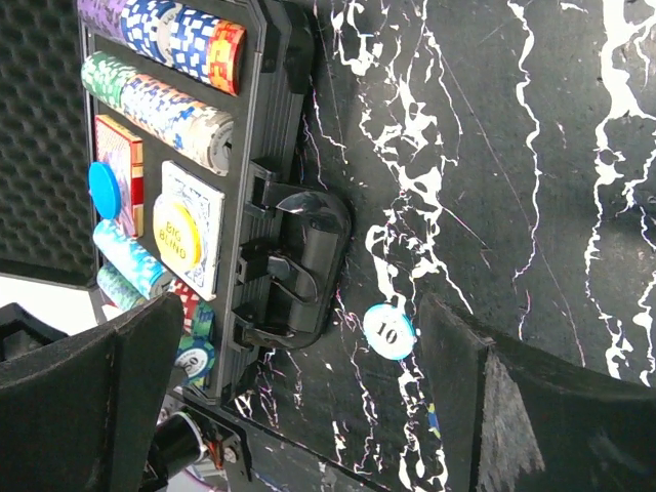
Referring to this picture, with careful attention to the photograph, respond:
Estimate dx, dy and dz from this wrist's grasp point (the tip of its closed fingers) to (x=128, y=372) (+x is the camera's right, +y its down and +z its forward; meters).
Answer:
(-0.038, 0.011, -0.043)

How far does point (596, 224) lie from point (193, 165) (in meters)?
0.246

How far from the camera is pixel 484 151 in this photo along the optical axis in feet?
0.757

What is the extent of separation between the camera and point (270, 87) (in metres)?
0.261

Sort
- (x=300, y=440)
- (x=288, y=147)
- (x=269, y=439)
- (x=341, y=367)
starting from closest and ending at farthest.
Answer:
(x=288, y=147) < (x=341, y=367) < (x=300, y=440) < (x=269, y=439)

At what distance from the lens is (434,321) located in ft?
0.420

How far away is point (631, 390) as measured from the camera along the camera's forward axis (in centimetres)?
6.9

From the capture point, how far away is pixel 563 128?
0.669 feet

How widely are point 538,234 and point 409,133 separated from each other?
89 millimetres

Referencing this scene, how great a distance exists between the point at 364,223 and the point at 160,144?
16.7cm

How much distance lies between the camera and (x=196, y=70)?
26.9 cm

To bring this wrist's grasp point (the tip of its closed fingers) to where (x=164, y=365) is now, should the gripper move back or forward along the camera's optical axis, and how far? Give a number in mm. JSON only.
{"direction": "back", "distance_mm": 18}

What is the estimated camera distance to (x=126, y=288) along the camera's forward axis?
0.434 metres

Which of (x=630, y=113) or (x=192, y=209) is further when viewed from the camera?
(x=192, y=209)

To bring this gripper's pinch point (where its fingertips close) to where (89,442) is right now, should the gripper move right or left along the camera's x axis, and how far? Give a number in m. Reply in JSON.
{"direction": "left", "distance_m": 0.038}

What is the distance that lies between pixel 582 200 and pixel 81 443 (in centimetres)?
21.4

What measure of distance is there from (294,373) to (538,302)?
226 millimetres

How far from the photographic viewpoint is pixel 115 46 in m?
0.338

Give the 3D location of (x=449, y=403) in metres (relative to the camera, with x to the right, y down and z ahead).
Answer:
(0.031, 0.040, 0.113)

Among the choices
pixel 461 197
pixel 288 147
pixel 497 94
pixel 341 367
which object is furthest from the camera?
pixel 341 367

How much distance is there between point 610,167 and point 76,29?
41.5cm

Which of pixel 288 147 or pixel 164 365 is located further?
pixel 288 147

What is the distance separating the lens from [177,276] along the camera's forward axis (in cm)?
37.8

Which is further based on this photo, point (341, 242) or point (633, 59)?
point (341, 242)

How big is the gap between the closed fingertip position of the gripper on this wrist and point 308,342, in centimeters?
20.0

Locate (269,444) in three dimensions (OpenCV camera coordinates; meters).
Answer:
(-0.061, 0.206, 0.456)

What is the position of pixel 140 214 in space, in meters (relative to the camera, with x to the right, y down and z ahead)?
(-0.163, -0.027, 0.384)
